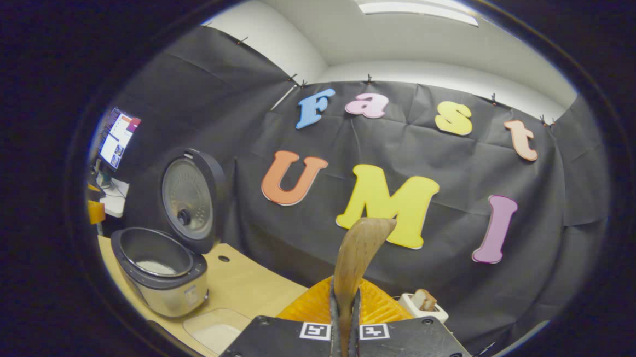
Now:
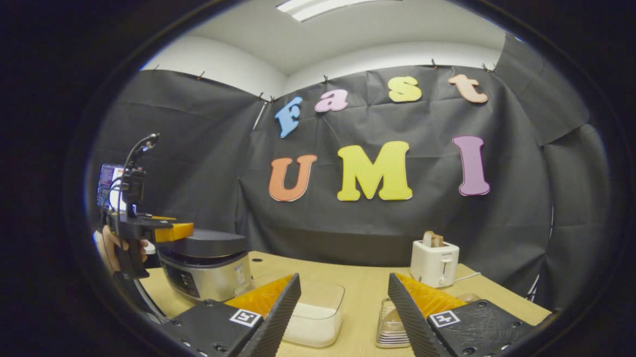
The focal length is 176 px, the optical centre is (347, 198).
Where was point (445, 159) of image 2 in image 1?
[473, 216]
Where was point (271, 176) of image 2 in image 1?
[270, 168]
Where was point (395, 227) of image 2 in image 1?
[389, 274]
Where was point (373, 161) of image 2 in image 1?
[391, 192]
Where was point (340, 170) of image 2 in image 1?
[349, 189]
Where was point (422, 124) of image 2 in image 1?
[460, 166]
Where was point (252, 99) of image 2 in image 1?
[282, 77]
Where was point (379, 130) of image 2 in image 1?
[410, 158]
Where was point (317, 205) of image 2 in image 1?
[309, 221]
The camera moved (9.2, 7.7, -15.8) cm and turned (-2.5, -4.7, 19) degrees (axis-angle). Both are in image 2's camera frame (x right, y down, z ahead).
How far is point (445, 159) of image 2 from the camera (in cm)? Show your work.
Match in image 1: (473, 216)
Lens distortion: too large to triangulate
Depth ≈ 69.6 cm
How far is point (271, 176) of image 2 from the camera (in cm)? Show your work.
Match in image 1: (270, 168)
Lens distortion: too large to triangulate
Depth ≈ 104.7 cm
